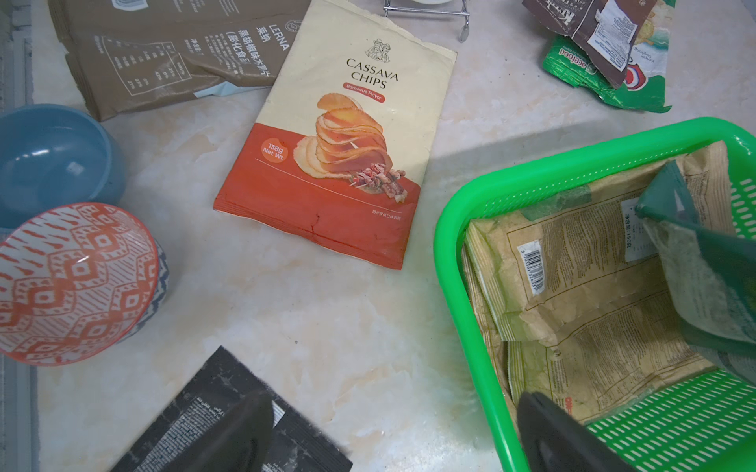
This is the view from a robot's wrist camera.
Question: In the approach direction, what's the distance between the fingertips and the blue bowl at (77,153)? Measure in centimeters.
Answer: Approx. 20.7 centimeters.

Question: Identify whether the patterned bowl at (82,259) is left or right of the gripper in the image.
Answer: Easy: left.

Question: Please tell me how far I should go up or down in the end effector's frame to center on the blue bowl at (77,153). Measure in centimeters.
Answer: The gripper's vertical error to the blue bowl at (77,153), expressed in its own frame, is 5.0 centimeters up.

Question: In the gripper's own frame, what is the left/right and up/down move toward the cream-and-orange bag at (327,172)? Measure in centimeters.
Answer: Go 6.3 centimeters to the left and 2.9 centimeters up.

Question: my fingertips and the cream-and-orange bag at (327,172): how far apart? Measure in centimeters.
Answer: 23.2 centimeters in a straight line.

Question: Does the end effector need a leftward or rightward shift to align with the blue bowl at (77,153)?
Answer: Left, I think.

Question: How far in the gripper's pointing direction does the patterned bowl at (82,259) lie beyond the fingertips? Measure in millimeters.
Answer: Looks like 113 millimeters.

